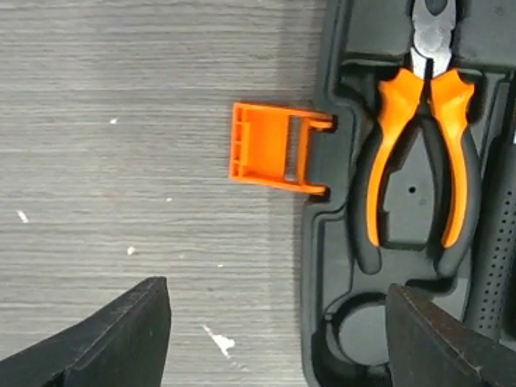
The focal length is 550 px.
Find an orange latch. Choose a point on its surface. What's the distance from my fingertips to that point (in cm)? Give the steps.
Where the fingertips would meet: pixel (275, 292), depth ≈ 14.9 cm
Orange latch: pixel (265, 129), depth ≈ 25.6 cm
Ahead = object depth − fingertip depth = 25.6 − 14.9 = 10.7 cm
Right of the fingertips ≈ -0.6 cm
Down from the fingertips ≈ -6.3 cm
Distance = √(ahead² + right² + down²) = √(10.7² + (-0.6)² + (-6.3)²) = 12.4 cm
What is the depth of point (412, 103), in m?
0.231
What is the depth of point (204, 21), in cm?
24.8
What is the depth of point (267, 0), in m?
0.245
